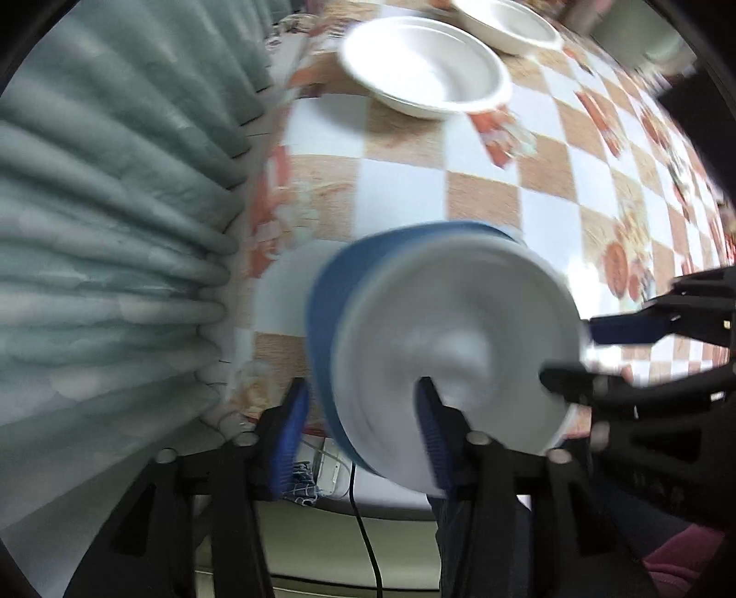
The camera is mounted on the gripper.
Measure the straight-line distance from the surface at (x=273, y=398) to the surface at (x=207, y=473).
About 13.4 centimetres.
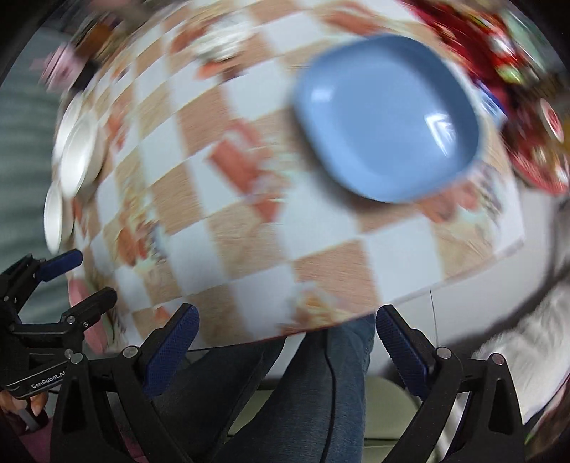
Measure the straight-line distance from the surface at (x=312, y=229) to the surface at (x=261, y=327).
About 11.3 centimetres.
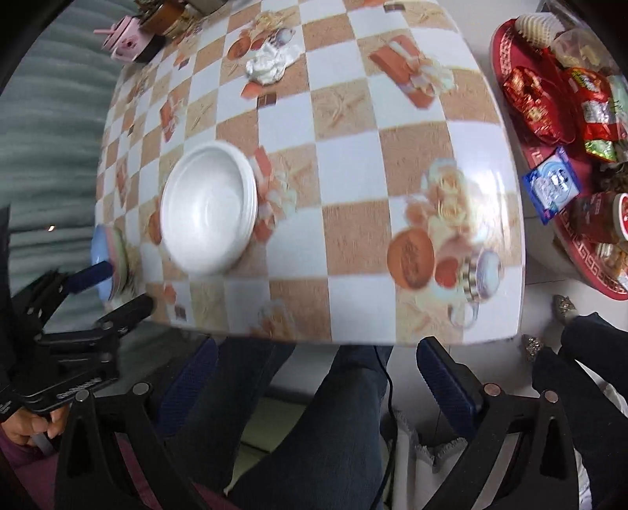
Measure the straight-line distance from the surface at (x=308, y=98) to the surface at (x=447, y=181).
About 16.4 centimetres.
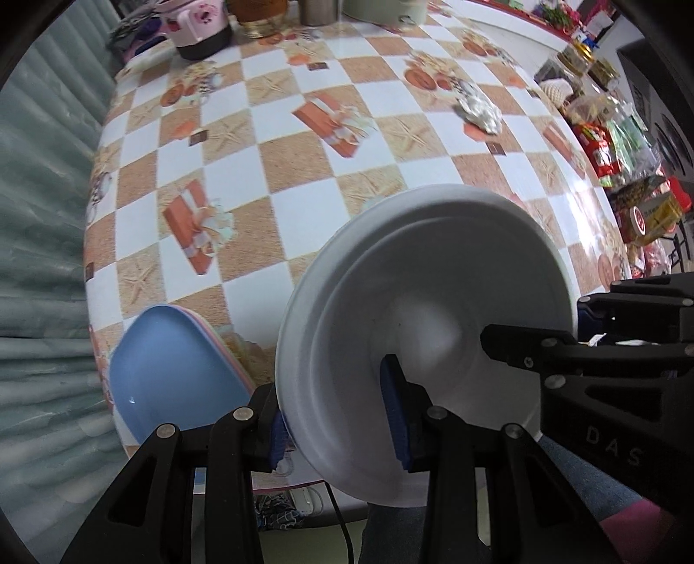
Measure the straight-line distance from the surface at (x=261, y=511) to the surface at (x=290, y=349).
About 93.3 centimetres.
